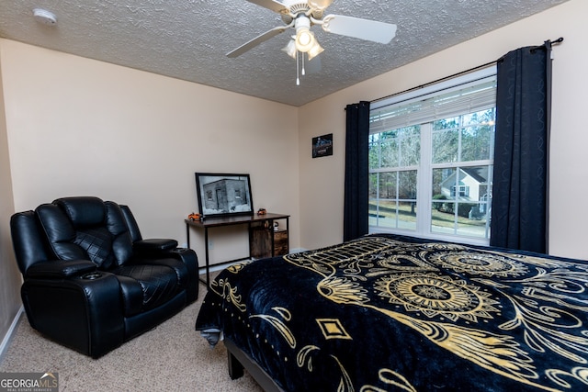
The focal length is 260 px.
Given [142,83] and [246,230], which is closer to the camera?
[142,83]

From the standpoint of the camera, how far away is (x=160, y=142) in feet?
10.2

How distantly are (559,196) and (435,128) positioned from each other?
120cm

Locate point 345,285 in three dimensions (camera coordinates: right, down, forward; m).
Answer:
(0.23, 0.40, 1.16)

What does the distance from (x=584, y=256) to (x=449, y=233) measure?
95cm

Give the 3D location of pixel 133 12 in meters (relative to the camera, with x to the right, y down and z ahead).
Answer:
(-1.22, -1.40, 1.95)

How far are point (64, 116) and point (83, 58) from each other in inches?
24.6

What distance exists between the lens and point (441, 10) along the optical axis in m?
1.99

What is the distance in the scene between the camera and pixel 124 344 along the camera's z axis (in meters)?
1.87

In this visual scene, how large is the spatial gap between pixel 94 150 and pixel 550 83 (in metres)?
4.14

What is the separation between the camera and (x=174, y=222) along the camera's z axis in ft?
10.5

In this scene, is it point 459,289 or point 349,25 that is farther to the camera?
point 349,25

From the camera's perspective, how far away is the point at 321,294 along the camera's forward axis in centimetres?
107

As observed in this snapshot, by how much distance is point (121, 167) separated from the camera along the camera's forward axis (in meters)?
2.86

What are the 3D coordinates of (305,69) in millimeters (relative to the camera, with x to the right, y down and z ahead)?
(91, -1000, 2021)

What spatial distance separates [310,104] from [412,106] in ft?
5.62

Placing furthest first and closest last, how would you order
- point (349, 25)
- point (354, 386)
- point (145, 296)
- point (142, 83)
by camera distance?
point (142, 83) → point (145, 296) → point (349, 25) → point (354, 386)

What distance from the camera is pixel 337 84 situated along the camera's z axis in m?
3.39

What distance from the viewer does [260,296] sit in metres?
1.20

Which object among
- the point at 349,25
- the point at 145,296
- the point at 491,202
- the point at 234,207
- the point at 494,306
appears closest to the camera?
the point at 494,306

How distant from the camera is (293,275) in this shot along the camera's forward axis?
1.26 metres

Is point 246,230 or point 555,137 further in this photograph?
point 246,230

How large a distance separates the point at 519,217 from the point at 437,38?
173 cm
